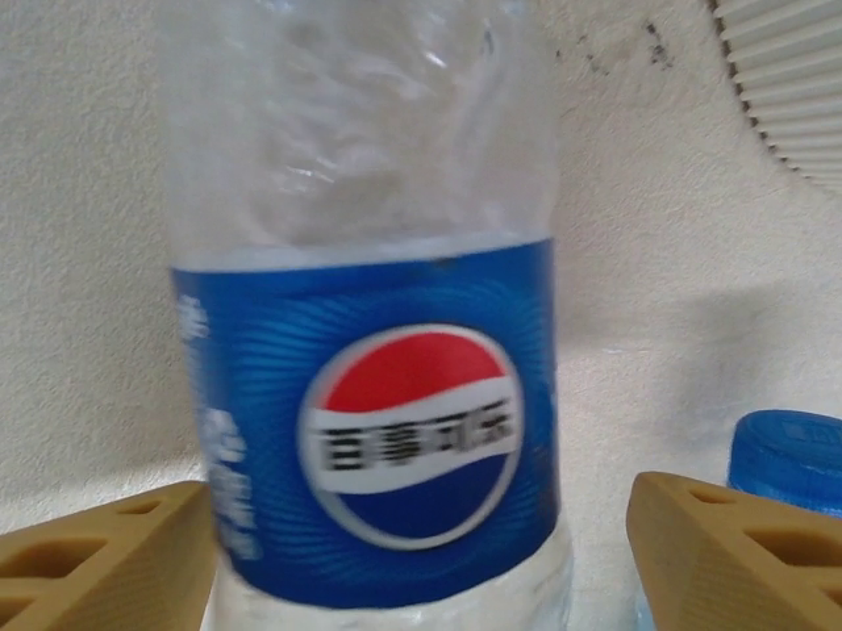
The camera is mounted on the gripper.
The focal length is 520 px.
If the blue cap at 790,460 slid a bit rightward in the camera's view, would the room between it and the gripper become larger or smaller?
Larger

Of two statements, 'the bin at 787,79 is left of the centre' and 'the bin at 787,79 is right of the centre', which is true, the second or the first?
The second

